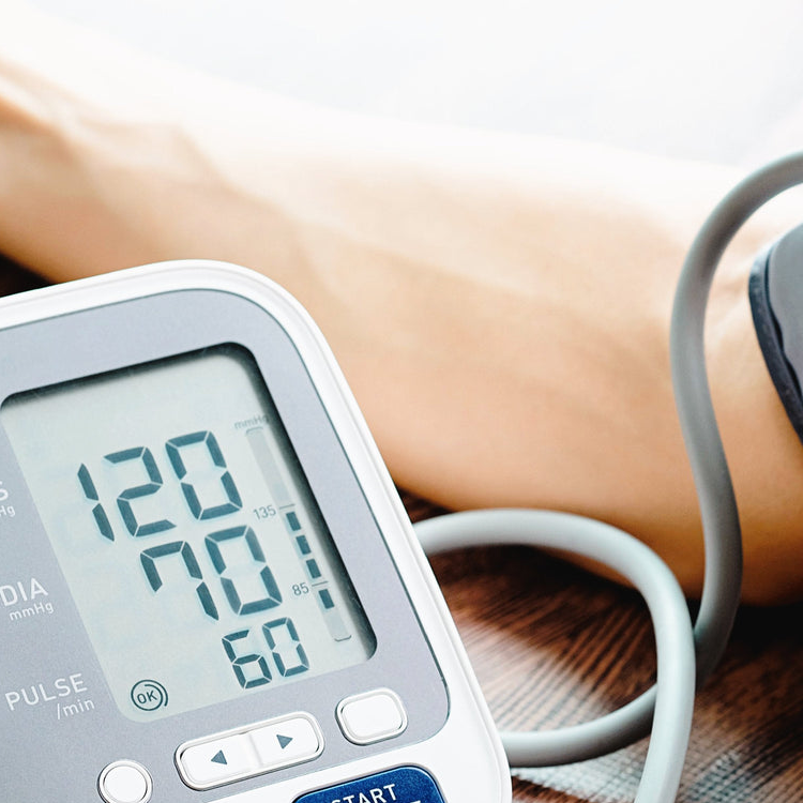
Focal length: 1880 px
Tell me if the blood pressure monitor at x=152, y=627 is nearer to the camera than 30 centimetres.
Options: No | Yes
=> No
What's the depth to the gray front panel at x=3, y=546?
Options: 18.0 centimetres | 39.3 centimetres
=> 39.3 centimetres
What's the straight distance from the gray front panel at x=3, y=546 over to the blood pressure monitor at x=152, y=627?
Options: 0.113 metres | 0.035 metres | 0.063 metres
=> 0.035 metres
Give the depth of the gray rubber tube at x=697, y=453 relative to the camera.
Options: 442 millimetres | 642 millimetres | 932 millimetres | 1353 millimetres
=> 442 millimetres
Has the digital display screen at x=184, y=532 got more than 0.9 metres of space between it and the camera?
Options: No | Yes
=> No
